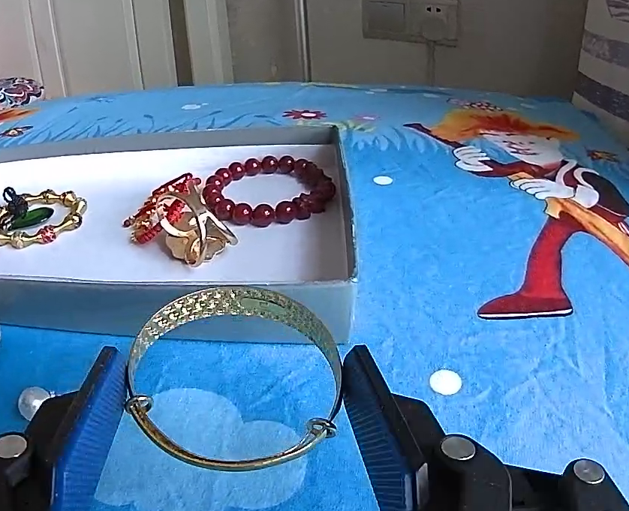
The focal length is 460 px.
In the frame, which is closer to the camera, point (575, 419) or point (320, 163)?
point (575, 419)

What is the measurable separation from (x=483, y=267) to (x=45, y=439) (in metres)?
0.209

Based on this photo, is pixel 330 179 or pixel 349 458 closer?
pixel 349 458

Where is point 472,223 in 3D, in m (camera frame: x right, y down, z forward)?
(0.094, -0.018, 0.263)

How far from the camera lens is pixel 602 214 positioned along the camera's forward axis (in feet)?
0.900

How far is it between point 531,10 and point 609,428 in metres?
0.771

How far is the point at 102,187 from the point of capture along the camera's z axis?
29.0 cm

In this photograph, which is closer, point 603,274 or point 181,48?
point 603,274

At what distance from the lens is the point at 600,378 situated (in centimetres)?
16.3

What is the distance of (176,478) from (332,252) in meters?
0.133

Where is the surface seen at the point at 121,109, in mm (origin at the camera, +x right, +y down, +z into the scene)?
(-211, -164, 465)

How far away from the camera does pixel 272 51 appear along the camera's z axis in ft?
2.749

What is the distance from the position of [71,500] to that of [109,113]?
47.4 cm

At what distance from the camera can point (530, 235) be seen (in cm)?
25.3

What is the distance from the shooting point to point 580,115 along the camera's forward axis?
1.555ft

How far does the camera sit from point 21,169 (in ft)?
1.005

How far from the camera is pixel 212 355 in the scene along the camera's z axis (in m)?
0.178

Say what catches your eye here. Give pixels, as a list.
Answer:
- gold bangle (233, 308)
- red bead bracelet (270, 191)
